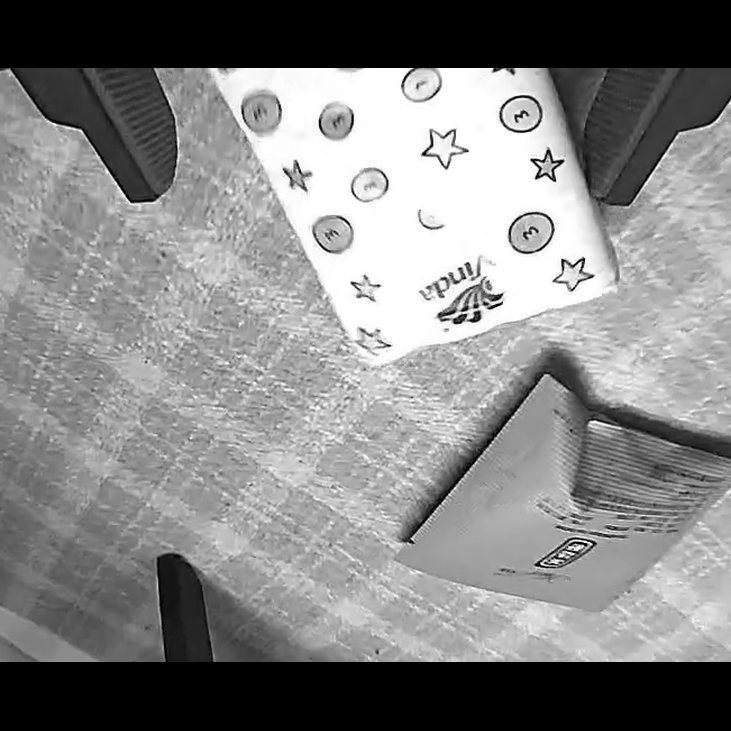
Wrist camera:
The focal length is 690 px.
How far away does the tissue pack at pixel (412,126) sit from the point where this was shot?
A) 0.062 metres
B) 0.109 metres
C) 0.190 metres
B) 0.109 metres
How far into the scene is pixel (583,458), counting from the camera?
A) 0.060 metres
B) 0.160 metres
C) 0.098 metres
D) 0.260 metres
B) 0.160 metres
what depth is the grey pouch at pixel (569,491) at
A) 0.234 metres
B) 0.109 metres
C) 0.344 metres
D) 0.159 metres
D) 0.159 metres
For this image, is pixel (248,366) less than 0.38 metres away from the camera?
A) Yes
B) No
A) Yes
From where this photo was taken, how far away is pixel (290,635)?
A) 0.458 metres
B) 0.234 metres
B) 0.234 metres
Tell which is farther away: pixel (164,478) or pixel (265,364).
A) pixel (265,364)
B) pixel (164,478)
B) pixel (164,478)
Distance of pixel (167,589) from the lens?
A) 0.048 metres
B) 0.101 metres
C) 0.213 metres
C) 0.213 metres
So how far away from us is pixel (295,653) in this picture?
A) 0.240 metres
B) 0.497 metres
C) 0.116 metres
A) 0.240 metres
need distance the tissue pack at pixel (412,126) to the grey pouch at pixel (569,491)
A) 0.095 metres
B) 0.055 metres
A) 0.095 metres
